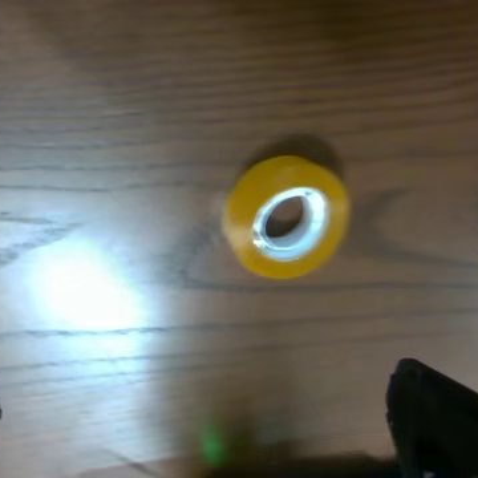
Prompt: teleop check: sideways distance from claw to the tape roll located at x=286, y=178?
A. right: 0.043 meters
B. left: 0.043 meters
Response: A

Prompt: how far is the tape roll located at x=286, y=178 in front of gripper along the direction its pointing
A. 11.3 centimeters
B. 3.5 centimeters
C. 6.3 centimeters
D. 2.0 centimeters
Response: A

